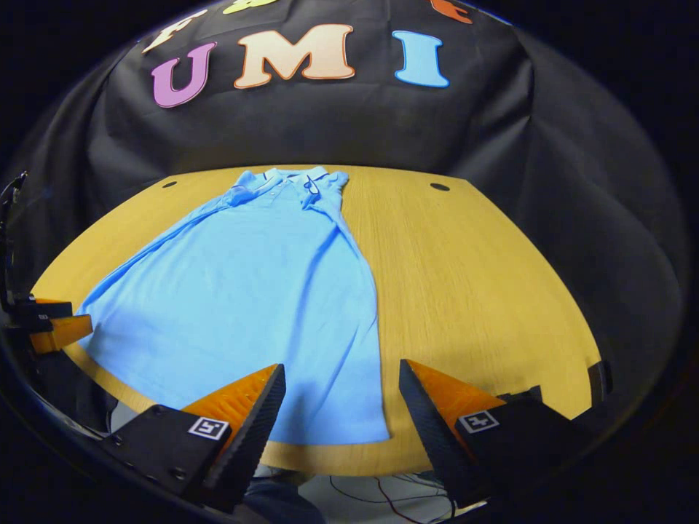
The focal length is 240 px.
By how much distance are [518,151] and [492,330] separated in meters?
0.81

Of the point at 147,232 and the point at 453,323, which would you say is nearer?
the point at 453,323

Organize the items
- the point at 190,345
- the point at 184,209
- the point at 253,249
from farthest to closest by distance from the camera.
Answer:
the point at 184,209 > the point at 253,249 > the point at 190,345

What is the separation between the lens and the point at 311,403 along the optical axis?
140mm

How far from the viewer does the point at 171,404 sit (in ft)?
0.36

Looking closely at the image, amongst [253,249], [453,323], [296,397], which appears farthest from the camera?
[253,249]

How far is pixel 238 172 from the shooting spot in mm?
591

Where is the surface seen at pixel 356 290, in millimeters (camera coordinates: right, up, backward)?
(7, -33, -240)

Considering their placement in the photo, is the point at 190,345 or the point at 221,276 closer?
the point at 190,345

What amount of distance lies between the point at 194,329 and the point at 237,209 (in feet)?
0.91

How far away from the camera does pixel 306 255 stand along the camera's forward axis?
11.13 inches

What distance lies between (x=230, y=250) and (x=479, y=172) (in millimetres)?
811

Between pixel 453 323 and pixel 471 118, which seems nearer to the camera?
pixel 453 323

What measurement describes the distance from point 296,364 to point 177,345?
120mm

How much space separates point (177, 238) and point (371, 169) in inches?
22.02

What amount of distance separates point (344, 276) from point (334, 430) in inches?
7.03

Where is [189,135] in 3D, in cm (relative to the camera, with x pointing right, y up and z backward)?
(-51.1, 47.5, -50.8)

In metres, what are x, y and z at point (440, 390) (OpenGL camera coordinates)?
(0.048, -0.076, -0.097)

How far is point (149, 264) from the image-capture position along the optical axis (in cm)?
24.5

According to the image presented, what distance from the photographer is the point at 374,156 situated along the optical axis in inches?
25.86

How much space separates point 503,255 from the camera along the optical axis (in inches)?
12.28

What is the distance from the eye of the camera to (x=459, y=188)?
56.7 centimetres

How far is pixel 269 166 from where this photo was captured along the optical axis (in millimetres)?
655
